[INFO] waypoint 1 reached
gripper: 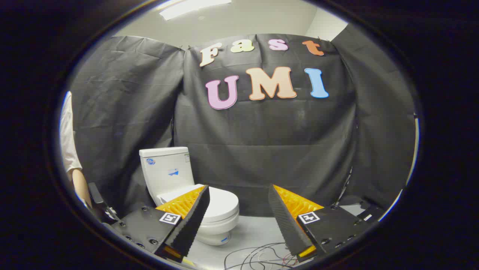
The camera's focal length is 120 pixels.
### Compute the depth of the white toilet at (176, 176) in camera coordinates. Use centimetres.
66.9 cm

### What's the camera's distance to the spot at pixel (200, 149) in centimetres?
96.5 cm

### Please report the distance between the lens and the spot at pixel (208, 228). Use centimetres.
34.0 cm

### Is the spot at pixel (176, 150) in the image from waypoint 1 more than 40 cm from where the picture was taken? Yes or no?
yes

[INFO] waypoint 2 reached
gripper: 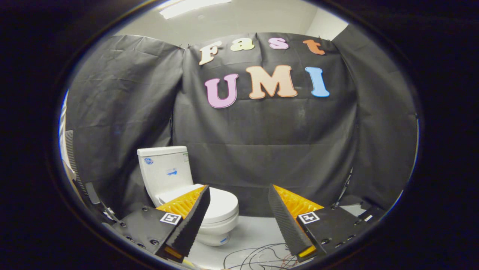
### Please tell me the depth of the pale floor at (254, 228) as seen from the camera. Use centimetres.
58.4 cm

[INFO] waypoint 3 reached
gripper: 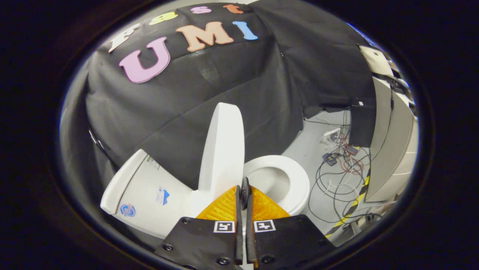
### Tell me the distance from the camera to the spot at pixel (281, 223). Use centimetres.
6.3 cm

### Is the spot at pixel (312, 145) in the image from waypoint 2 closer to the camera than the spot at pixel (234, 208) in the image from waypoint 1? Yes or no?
no

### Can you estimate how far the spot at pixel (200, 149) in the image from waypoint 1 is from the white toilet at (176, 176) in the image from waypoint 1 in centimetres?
35.5 cm

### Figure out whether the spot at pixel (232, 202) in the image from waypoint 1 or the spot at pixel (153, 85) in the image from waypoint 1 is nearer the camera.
the spot at pixel (232, 202) in the image from waypoint 1

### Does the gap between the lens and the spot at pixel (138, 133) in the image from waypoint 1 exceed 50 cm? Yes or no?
yes

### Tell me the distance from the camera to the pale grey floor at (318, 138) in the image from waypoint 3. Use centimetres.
82.5 cm

